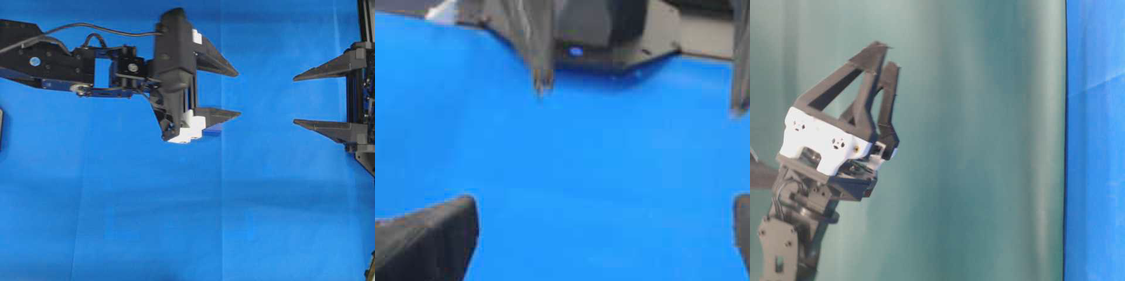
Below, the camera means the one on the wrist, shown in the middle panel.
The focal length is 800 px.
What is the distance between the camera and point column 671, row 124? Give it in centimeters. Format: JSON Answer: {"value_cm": 70.5}
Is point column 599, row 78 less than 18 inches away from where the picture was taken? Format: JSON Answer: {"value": false}
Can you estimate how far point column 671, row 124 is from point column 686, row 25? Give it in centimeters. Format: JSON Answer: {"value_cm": 21.5}
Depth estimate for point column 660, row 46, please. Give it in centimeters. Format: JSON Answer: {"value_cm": 78.7}
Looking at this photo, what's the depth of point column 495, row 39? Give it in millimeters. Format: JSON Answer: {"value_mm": 787}
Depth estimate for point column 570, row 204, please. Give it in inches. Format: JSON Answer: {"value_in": 23.7}
